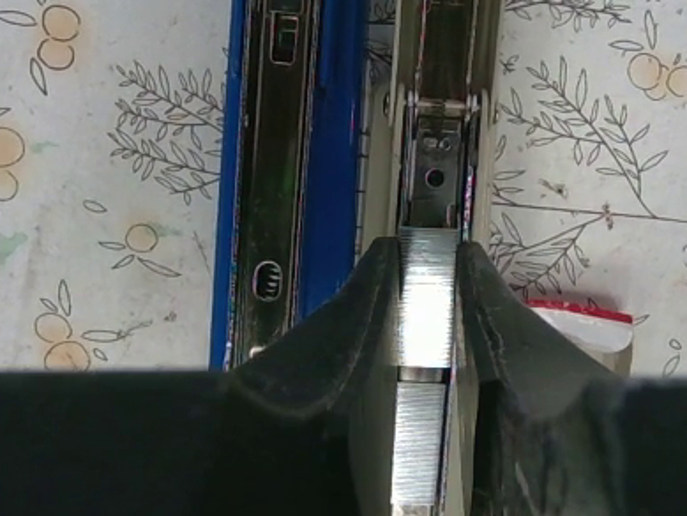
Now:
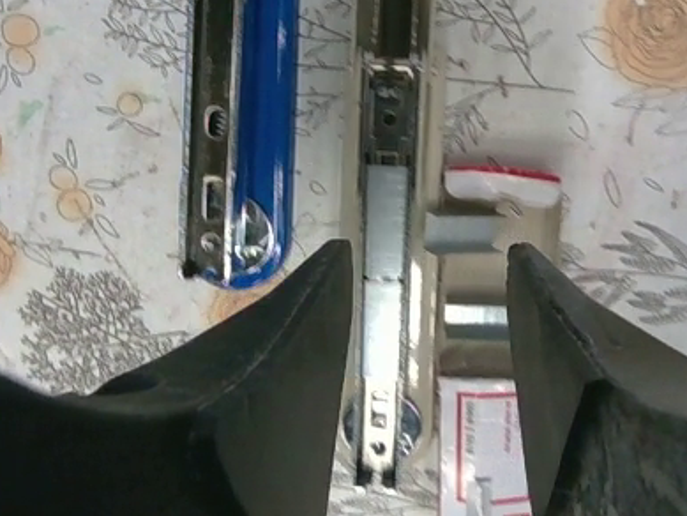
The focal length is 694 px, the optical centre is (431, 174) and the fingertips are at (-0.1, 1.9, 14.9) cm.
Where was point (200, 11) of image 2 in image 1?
[250, 140]
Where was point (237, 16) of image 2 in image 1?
[301, 152]
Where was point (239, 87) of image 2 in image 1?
[299, 236]
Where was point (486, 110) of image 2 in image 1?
[587, 244]
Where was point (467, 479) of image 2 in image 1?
out of view
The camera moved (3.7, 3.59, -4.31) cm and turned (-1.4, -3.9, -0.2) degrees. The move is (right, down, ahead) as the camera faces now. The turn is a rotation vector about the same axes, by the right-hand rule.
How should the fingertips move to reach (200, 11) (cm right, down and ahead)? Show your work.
In image 1: (250, 140)
Lens distortion: small
With the camera's turn undone = (250, 140) rotated by (1.4, 3.9, 0.2) degrees = (300, 123)
Shift in y = 123 - 11 = 112 px
Pixels from centre = 123 - 174 = -51 px
Depth = (focal length × move down - pixels from centre × move ahead) / shift = (694 × 3.59 - (-51) × (-4.31)) / 112 = (2491.46 - 219.81) / 112 = 2271.65 / 112 = 20.3 cm
Right of the camera = (x - centre x) × depth / focal length = (200 - 431) × 20.3 / 694 = -6.8 cm
Down from the camera = (y - centre y) × depth / focal length = (11 - 174) × 20.3 / 694 = -4.8 cm
Offset = (right, down, depth) - fingertips = (-6.8, -4.8, 20.3) - (-0.1, 1.9, 14.9) = (-6.7, -6.7, 5.4) cm
Would closing now pinch that exact spot? no
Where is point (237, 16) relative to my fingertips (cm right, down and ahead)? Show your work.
In image 1: (301, 152)
Lens distortion: small
With the camera's turn undone = (301, 152) rotated by (1.4, 3.9, 0.2) degrees = (349, 135)
Shift in y = 135 - 16 = 119 px
Pixels from centre = 135 - 174 = -39 px
Depth = (focal length × move down - pixels from centre × move ahead) / shift = (694 × 3.59 - (-39) × (-4.31)) / 119 = (2491.46 - 168.09) / 119 = 2323.37 / 119 = 19.5 cm
Right of the camera = (x - centre x) × depth / focal length = (237 - 431) × 19.5 / 694 = -5.5 cm
Down from the camera = (y - centre y) × depth / focal length = (16 - 174) × 19.5 / 694 = -4.4 cm
Offset = (right, down, depth) - fingertips = (-5.5, -4.4, 19.5) - (-0.1, 1.9, 14.9) = (-5.4, -6.3, 4.6) cm
Would closing now pinch that exact spot? no
